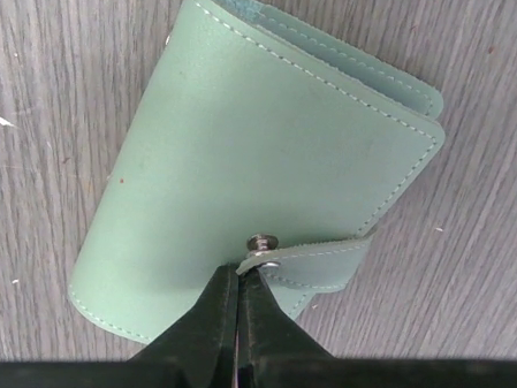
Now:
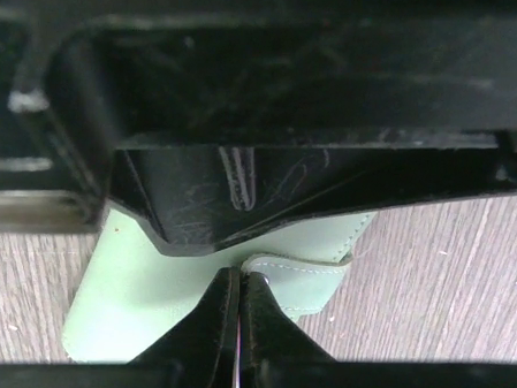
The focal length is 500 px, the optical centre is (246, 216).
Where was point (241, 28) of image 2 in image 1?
moved
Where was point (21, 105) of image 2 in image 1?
moved
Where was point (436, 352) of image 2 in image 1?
[423, 344]
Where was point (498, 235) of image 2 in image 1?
[507, 218]
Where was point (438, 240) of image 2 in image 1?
[434, 213]
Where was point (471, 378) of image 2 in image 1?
on the gripper
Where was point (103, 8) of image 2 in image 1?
moved
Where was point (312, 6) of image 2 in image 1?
moved
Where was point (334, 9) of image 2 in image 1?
moved
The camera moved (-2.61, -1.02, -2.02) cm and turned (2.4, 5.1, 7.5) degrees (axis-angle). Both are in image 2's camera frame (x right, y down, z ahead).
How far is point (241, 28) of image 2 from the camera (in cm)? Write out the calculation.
In image 1: it moved, so can't triangulate
Estimated depth ≈ 2.9 cm
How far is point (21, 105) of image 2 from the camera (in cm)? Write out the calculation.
In image 1: it moved, so can't triangulate
Estimated depth ≈ 2.9 cm
